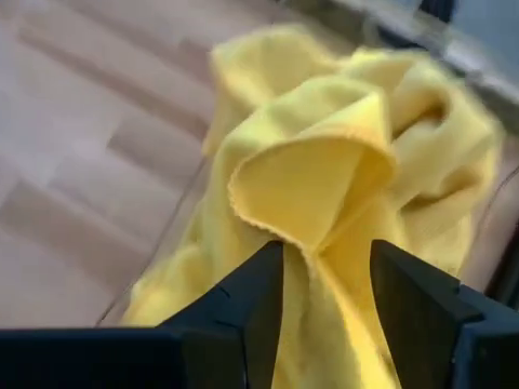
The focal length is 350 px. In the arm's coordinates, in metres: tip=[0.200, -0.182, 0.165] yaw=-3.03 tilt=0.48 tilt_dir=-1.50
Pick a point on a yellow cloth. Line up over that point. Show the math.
Yellow cloth: at (311, 184)
Spot straight below the gripper: (307, 244)
Error right in the picture ~ -0.005 m
Error up in the picture ~ 0.027 m
Picture right, in the arm's axes = (cos(yaw), sin(yaw)) = (cos(-3.03), sin(-3.03)) = (-0.994, -0.111)
Picture up, in the arm's axes = (-sin(yaw), cos(yaw)) = (0.111, -0.994)
Move = error right * picture right + error up * picture up = -0.005 * (-0.994, -0.111) + 0.027 * (0.111, -0.994) = (0.008, -0.026) m
Target = tip + move = (0.200, -0.182) + (0.008, -0.026) = (0.208, -0.208) m
Length of the move = sqrt(0.008**2 + (-0.026)**2) = 0.027 m
Already lined up (within 0.02 m)? 0.027 >= 0.02, so no
